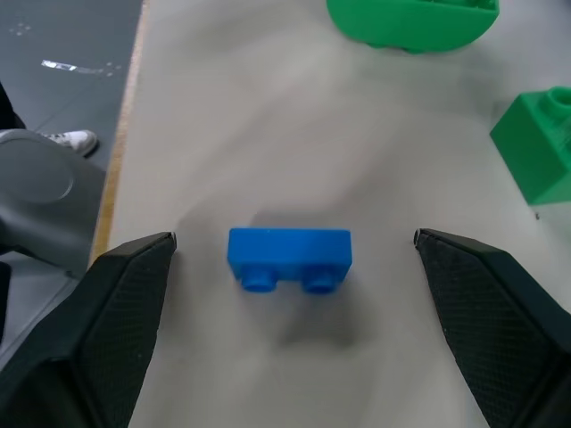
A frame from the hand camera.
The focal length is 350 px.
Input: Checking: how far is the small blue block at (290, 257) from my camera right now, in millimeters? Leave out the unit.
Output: 86
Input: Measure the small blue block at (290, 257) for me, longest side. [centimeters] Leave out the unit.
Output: 3.0
